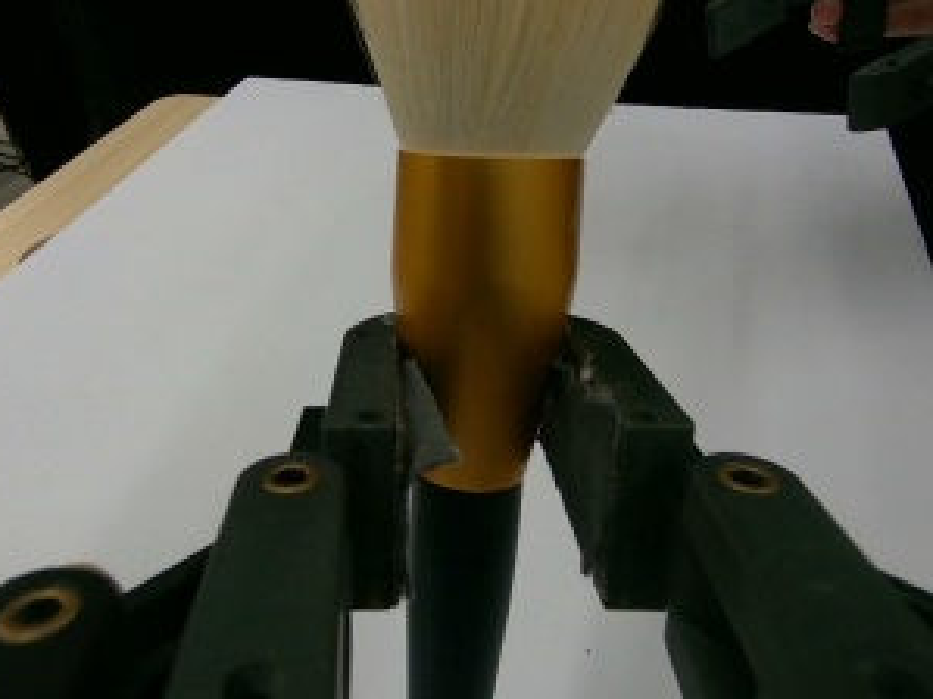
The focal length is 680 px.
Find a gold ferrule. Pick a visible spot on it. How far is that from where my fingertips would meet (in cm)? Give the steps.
Where the fingertips would meet: pixel (479, 369), depth: about 11.4 cm
Gold ferrule: pixel (488, 210), depth: about 8.4 cm
Ahead = object depth - fingertip depth = 8.4 - 11.4 = -3.0 cm
Right of the fingertips: about -0.1 cm
Down from the fingertips: about -2.2 cm
Straight-line distance = sqrt(ahead^2 + right^2 + down^2) = sqrt((-3.0)^2 + (-0.1)^2 + (-2.2)^2) = 3.7 cm
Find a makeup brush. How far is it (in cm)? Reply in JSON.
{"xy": [507, 32], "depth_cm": 7.6}
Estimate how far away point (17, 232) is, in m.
0.478
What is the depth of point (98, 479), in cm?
29.0
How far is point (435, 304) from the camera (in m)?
0.089
